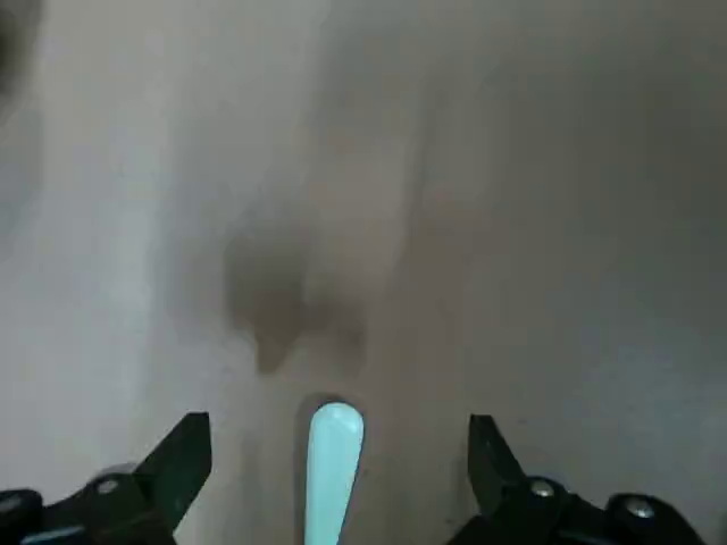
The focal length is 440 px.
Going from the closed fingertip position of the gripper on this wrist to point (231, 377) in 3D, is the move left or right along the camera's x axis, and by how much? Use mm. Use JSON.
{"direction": "left", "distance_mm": 47}

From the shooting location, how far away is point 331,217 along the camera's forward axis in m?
0.17

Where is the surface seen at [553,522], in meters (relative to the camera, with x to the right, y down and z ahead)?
(0.036, 0.047, 0.084)

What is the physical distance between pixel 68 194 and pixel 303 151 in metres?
0.09

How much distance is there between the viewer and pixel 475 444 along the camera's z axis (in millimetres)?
128

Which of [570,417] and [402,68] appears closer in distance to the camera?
[402,68]

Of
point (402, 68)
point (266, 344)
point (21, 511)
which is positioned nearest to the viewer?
point (21, 511)

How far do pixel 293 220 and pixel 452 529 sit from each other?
0.16 metres

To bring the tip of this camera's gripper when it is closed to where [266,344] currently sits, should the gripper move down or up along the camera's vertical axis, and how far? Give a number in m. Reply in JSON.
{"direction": "up", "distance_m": 0.024}

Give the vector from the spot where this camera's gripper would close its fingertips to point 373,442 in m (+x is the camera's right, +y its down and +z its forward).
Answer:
(0.012, 0.020, 0.034)

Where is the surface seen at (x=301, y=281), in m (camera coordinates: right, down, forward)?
(-0.025, 0.001, 0.173)

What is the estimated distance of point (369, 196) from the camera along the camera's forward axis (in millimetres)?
166

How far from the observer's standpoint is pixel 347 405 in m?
0.18

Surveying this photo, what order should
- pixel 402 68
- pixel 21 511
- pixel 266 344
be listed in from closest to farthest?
pixel 21 511
pixel 402 68
pixel 266 344

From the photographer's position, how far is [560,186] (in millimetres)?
167

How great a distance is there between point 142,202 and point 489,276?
0.447 ft

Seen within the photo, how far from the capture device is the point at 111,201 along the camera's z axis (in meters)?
0.17

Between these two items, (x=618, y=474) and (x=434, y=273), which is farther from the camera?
(x=618, y=474)

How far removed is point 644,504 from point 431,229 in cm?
10.8

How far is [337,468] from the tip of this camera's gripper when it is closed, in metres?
0.04

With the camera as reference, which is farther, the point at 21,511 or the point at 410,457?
the point at 410,457

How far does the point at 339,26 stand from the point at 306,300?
100 millimetres

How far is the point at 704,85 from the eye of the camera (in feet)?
0.52

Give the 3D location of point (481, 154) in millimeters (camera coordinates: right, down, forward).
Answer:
(43, -46, 164)

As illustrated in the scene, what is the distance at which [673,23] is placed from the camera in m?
0.15

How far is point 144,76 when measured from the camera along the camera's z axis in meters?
0.16

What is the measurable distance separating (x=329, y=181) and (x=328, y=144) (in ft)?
0.04
